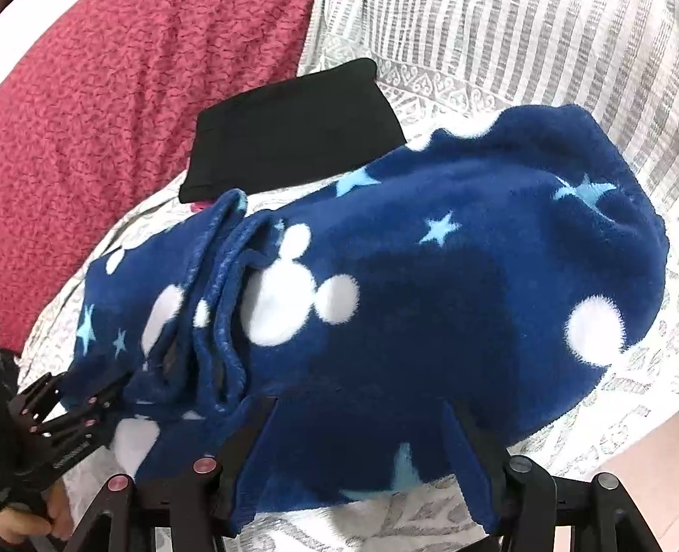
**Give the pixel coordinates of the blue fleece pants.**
(x=464, y=289)

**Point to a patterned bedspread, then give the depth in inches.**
(x=629, y=387), 5.0 inches

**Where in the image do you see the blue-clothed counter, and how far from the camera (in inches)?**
Not in the image

